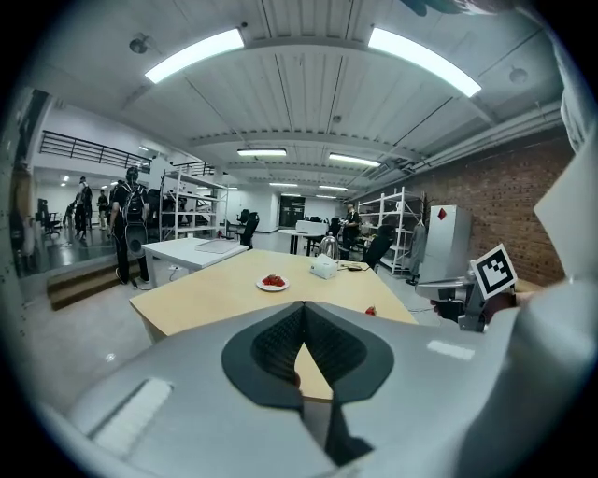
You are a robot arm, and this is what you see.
Between pixel (x=354, y=141) and the plate at (x=273, y=288), the one lying at greater depth is pixel (x=354, y=141).
Between pixel (x=371, y=302) and pixel (x=412, y=252), the one lying at greater depth is pixel (x=412, y=252).
Between pixel (x=346, y=195) and pixel (x=348, y=161), the one lying at greater depth is pixel (x=346, y=195).
